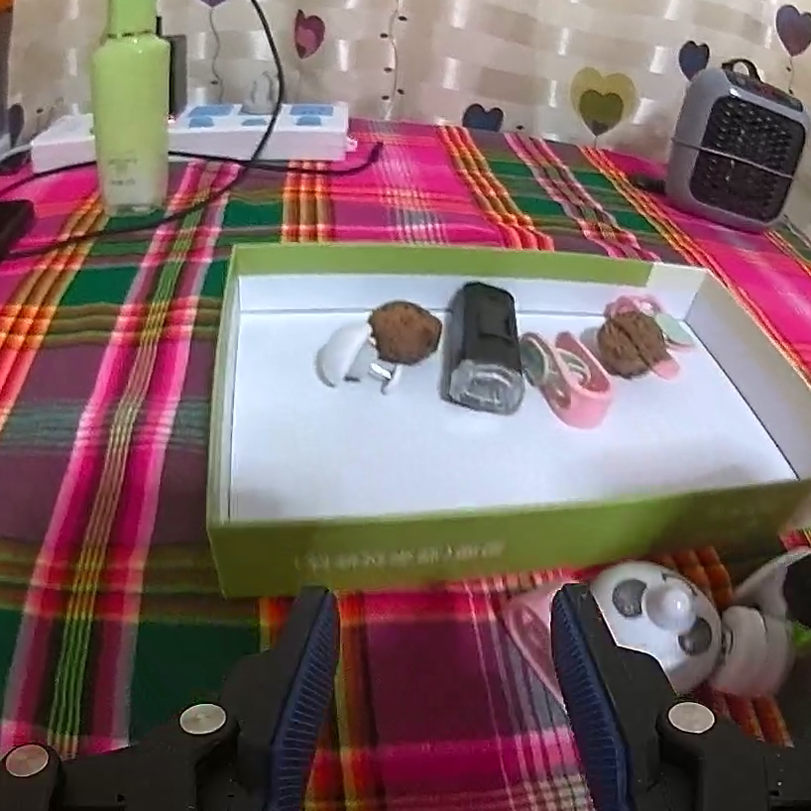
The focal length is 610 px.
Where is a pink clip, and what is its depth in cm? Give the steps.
Position in the image: (562, 368)
Opposite edges: (534, 333), (602, 420)
Size in pixels = √((602 - 534)² + (420 - 333)²) = 110 px
Physical size ≈ 4.7 cm
Depth = focal length · physical size / size in pixels = 610 · 4.7 / 110 = 26.1 cm
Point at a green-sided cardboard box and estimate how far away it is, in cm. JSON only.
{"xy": [353, 484], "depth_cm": 20.6}
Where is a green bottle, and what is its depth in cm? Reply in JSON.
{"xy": [133, 55], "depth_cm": 25.4}
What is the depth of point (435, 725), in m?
0.153
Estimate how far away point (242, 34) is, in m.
0.467
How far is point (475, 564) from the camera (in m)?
0.178
